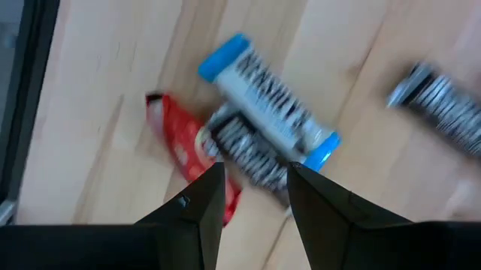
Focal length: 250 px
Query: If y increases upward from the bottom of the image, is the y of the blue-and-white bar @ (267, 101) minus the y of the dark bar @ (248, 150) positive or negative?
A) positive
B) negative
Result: A)
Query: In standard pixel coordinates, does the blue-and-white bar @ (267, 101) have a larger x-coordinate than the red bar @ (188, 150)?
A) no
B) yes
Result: B)
